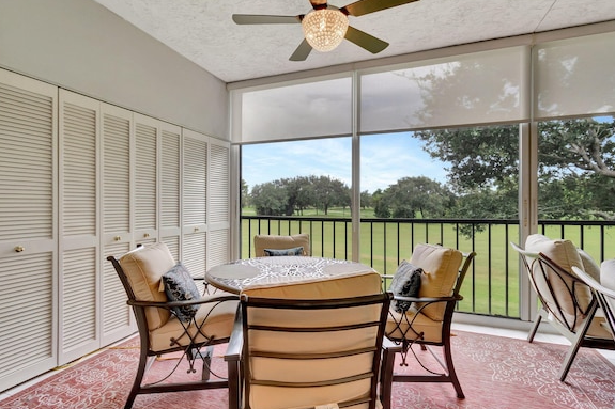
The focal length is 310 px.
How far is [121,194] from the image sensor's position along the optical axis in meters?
2.65

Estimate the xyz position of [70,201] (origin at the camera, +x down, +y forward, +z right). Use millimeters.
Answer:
(-24, 2270, -1730)

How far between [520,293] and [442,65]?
234 centimetres

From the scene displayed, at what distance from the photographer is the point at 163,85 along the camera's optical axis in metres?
3.05

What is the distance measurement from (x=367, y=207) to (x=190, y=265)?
80.0 inches

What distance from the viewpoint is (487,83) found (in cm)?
303

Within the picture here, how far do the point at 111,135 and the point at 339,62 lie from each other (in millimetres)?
2341

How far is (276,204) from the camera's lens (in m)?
4.03

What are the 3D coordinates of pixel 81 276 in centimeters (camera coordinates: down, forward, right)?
(54, 236, -171)

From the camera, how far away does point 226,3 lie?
246cm

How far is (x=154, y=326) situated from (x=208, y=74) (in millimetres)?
2928

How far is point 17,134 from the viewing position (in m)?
1.99

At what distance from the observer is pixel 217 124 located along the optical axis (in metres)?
3.84

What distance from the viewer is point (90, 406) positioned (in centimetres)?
182

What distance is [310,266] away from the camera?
7.62 feet

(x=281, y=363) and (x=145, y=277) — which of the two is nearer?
(x=281, y=363)

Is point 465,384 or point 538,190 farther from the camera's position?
point 538,190

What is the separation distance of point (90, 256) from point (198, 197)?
1.28 m

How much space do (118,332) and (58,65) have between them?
2.12 metres

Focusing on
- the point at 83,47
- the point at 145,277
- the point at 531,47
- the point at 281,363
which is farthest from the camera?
the point at 531,47

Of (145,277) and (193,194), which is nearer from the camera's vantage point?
(145,277)

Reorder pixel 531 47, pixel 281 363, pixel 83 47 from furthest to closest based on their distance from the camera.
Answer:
1. pixel 531 47
2. pixel 83 47
3. pixel 281 363

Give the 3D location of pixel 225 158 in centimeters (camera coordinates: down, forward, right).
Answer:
(-58, 396, -104)
